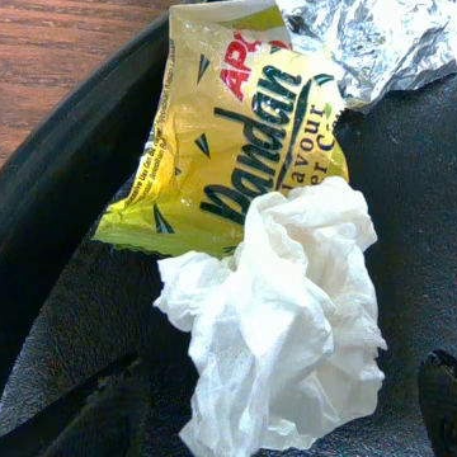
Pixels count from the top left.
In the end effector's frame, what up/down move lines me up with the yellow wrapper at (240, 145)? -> Up 0.049 m.
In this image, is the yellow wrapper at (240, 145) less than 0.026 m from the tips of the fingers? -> No.
